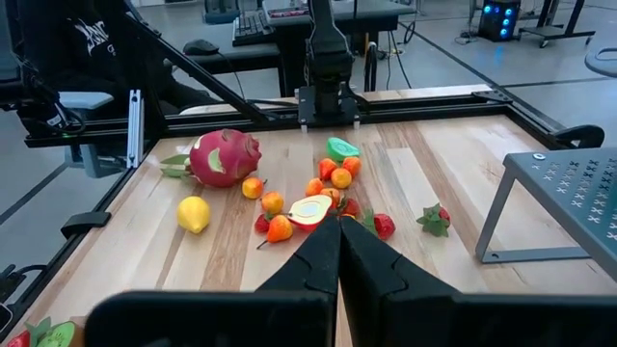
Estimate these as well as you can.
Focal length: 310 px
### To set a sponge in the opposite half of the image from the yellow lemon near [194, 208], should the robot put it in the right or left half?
right

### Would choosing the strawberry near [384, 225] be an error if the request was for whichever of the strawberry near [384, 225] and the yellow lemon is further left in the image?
yes

